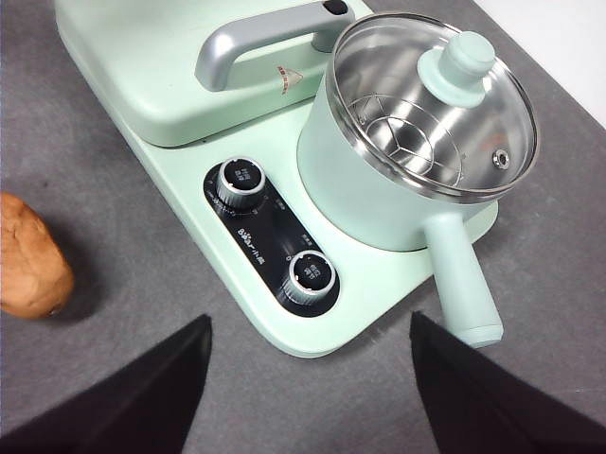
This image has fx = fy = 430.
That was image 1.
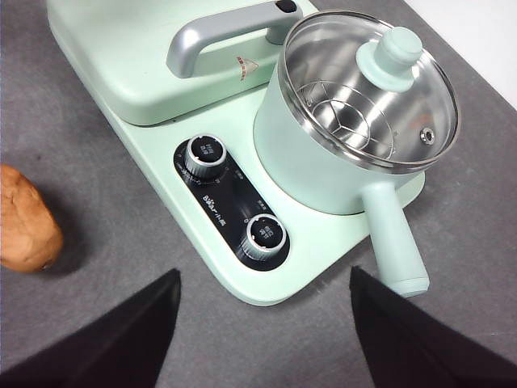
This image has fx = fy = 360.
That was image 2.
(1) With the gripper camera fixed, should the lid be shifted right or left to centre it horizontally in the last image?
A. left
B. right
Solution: A.
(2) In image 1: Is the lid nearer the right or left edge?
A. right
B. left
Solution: A.
